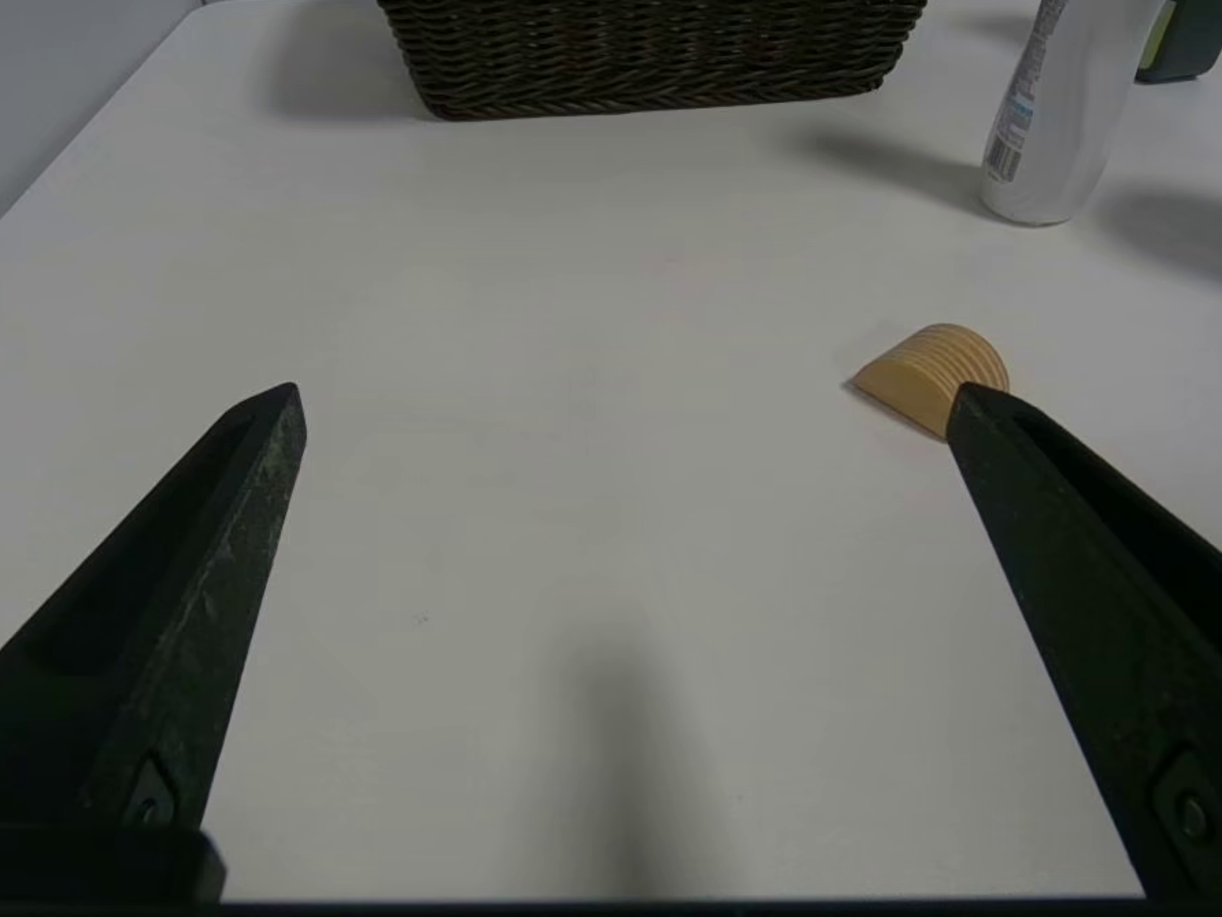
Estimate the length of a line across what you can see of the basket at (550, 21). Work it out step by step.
Physical size: about 23.6 cm
Opposite edges: (391, 24), (913, 24)
Size in the image = 913 - 391 = 522 px
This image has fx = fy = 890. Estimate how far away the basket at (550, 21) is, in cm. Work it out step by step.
Depth = focal length * physical size / size in the image = 890 * 23.6 / 522 = 40.2 cm
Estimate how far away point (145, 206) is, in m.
0.381
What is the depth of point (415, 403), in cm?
28.1
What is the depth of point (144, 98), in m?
0.467
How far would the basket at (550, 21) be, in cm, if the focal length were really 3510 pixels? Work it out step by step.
Depth = focal length * physical size / size in the image = 3510 * 23.6 / 522 = 158.7 cm
